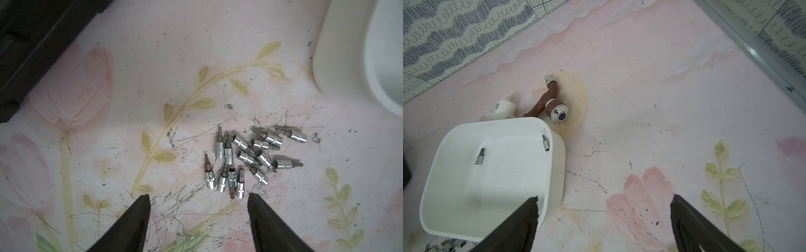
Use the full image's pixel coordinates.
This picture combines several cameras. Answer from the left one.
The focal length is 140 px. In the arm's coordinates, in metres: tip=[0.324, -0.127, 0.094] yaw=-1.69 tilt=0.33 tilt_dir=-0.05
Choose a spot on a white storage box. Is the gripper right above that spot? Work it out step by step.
White storage box: pixel (340, 55)
Spot straight below the gripper: (200, 157)
Gap right in the picture ~ 0.112 m
Gap up in the picture ~ 0.097 m
Picture right, in the arm's axes = (cos(yaw), sin(yaw)) = (cos(-1.69), sin(-1.69)) = (-0.119, -0.993)
Picture up, in the arm's axes = (-sin(yaw), cos(yaw)) = (0.993, -0.119)
Move = gap right * picture right + gap up * picture up = 0.112 * (-0.119, -0.993) + 0.097 * (0.993, -0.119) = (0.083, -0.123) m
Goal = tip + move = (0.324, -0.127) + (0.083, -0.123) = (0.407, -0.250) m
Length of the move = sqrt(0.083**2 + (-0.123)**2) = 0.148 m
Lined up (within 0.02 m)? 0.148 >= 0.02, so no
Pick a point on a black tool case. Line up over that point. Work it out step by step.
Black tool case: pixel (32, 43)
Spot straight below the gripper: (200, 157)
Gap right in the picture ~ -0.142 m
Gap up in the picture ~ 0.110 m
Picture right, in the arm's axes = (cos(yaw), sin(yaw)) = (cos(-1.69), sin(-1.69)) = (-0.119, -0.993)
Picture up, in the arm's axes = (-sin(yaw), cos(yaw)) = (0.993, -0.119)
Move = gap right * picture right + gap up * picture up = -0.142 * (-0.119, -0.993) + 0.110 * (0.993, -0.119) = (0.126, 0.128) m
Goal = tip + move = (0.324, -0.127) + (0.126, 0.128) = (0.450, 0.001) m
Length of the move = sqrt(0.126**2 + 0.128**2) = 0.180 m
Lined up to begin with (within 0.02 m)? 0.180 >= 0.02, so no
